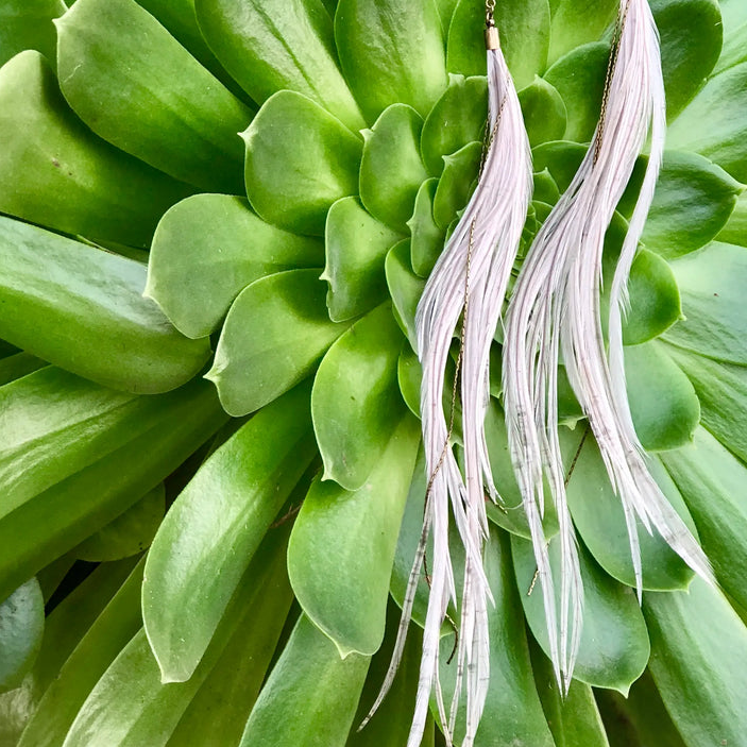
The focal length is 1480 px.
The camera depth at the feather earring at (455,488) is 27.8 cm.
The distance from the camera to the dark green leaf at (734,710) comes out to 29.1 cm.
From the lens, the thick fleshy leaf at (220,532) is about 26.0 cm away.
